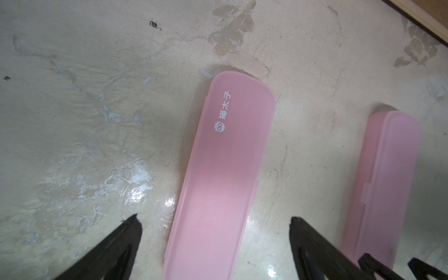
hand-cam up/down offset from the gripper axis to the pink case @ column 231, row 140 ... Up: 1.4 centimetres
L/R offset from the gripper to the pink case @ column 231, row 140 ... Right: 1.3 centimetres
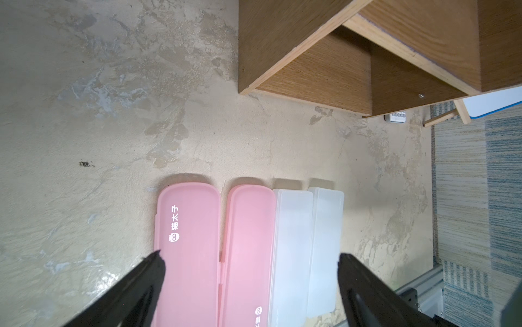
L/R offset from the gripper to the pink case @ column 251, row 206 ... Left: 0.5 centimetres
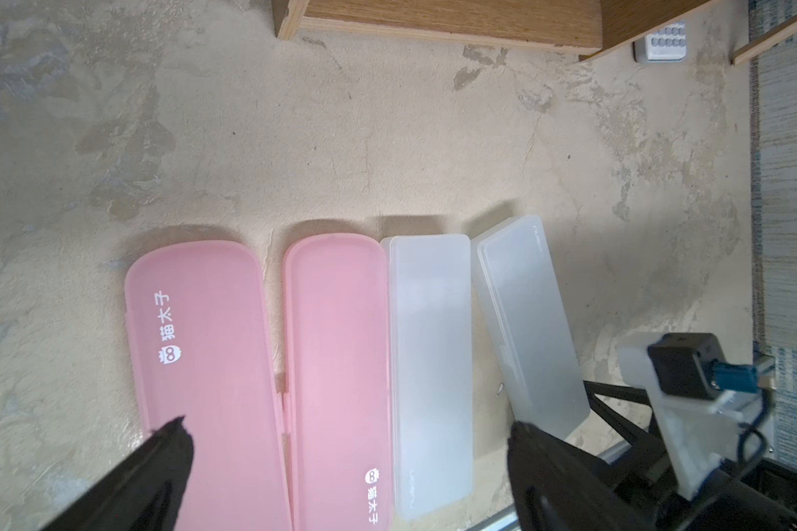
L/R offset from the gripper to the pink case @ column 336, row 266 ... Left: 1.3 centimetres
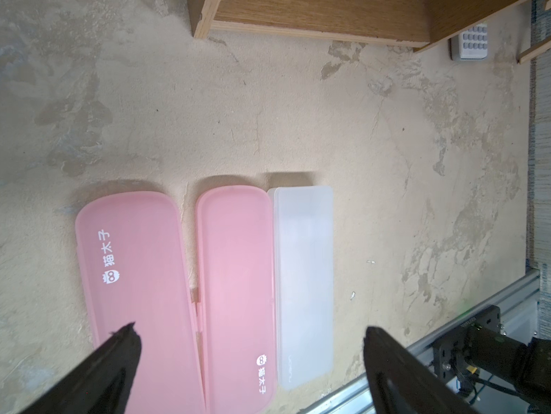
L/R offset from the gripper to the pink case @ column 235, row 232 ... Left: 1.9 centimetres
